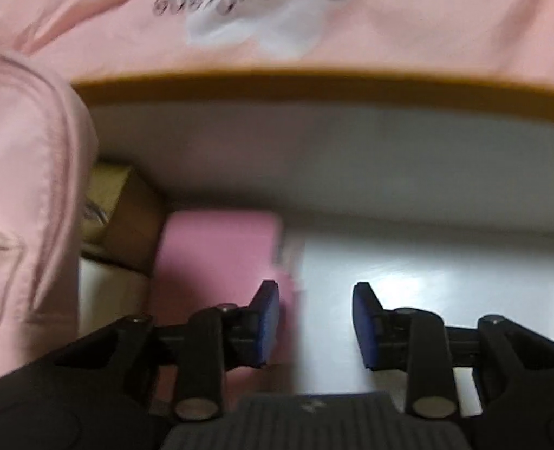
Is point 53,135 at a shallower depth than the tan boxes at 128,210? yep
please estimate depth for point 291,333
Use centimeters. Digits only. 19.6
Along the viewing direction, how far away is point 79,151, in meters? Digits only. 0.075
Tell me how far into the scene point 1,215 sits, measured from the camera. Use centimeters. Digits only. 7.0
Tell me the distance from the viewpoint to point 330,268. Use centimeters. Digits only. 20.1
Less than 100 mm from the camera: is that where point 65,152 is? yep
